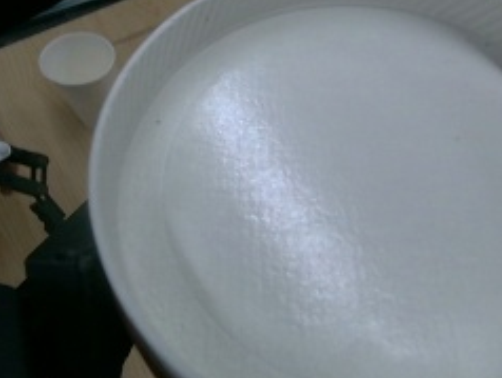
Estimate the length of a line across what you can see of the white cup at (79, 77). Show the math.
Real size: about 6.7 cm
Edges: (61, 93), (113, 50)
Size in the image = sqrt((113 - 61)^2 + (93 - 50)^2) = 67 px
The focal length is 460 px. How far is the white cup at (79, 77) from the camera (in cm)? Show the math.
Distance from the camera = focal length * real size / size in the image = 460 * 6.7 / 67 = 46.0 cm
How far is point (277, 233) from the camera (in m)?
0.083
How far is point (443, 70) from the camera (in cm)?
10.6
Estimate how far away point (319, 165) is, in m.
0.091
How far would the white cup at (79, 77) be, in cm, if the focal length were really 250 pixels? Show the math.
Distance from the camera = focal length * real size / size in the image = 250 * 6.7 / 67 = 25.0 cm
